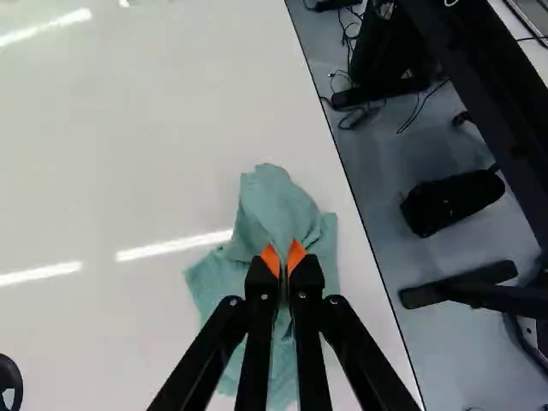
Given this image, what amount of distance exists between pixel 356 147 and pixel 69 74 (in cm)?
113.5

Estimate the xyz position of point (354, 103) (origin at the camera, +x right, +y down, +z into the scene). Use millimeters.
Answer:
(424, -643, 1186)

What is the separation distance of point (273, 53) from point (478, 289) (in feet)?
3.345

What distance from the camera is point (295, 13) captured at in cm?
138.9

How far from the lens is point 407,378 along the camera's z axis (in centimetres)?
22.7

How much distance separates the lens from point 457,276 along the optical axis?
99.0cm

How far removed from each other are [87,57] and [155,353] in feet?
1.567

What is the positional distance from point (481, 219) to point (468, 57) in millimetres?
944

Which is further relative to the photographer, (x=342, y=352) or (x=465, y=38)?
(x=465, y=38)

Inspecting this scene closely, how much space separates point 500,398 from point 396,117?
148.8 cm

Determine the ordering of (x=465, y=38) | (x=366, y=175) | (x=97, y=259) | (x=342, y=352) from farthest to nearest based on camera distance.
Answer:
(x=366, y=175), (x=465, y=38), (x=97, y=259), (x=342, y=352)

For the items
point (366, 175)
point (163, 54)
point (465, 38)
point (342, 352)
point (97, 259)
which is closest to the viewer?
point (342, 352)

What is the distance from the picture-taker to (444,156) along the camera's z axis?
1146 mm

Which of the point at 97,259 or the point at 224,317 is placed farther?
the point at 97,259

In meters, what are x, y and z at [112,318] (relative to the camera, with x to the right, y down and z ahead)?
(-0.203, 0.125, 0.240)

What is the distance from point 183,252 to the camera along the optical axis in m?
0.258

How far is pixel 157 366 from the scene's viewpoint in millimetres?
227

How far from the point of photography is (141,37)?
342 mm

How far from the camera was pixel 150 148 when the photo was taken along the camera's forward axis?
29.4cm

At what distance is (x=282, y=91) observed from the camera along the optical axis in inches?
12.46

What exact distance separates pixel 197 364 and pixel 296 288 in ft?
0.216

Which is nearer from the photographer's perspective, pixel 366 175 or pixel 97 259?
pixel 97 259

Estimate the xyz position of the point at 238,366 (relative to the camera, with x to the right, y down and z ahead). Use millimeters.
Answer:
(-46, 161, 213)
